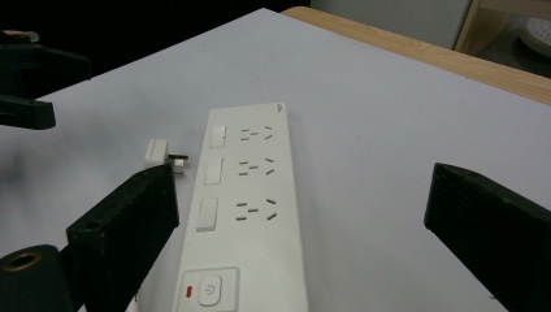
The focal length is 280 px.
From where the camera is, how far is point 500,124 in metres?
0.288

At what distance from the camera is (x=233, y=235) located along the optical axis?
20.4cm

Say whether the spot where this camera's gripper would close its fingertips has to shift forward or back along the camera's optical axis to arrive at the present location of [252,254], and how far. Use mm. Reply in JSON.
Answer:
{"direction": "forward", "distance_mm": 81}

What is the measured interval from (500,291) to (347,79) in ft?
1.077

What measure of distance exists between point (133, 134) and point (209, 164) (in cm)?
14.1

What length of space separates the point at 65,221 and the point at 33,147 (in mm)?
144

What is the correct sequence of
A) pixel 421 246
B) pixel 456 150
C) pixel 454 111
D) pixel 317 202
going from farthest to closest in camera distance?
pixel 454 111 > pixel 456 150 > pixel 317 202 > pixel 421 246

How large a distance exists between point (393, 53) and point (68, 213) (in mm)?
437

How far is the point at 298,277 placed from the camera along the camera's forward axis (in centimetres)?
17.9

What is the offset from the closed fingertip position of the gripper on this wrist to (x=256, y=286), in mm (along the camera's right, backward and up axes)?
(-20, -66, -76)

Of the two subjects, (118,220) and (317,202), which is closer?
(118,220)

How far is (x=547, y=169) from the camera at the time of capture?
0.802 feet

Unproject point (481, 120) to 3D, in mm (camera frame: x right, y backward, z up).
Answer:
(217, -295, 37)

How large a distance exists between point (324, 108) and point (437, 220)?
25.3 cm

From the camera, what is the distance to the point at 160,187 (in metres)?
0.084

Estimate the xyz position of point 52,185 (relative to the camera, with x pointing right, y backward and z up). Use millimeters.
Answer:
(-230, -289, -31)

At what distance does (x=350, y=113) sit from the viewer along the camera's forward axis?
0.322 m

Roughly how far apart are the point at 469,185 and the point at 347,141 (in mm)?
215

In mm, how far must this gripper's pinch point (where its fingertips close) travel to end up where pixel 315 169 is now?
161

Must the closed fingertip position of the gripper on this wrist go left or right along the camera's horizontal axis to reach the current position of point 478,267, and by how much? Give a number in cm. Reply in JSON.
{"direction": "right", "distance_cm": 4.8}

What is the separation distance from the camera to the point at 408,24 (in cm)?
133.2

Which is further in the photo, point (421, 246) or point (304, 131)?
point (304, 131)

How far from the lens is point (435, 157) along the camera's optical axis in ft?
0.871

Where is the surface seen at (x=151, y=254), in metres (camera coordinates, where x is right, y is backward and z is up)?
(-0.035, -0.079, -0.028)

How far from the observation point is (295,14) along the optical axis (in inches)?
22.69

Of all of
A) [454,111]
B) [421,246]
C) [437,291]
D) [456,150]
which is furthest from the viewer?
[454,111]

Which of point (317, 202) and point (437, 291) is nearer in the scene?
point (437, 291)
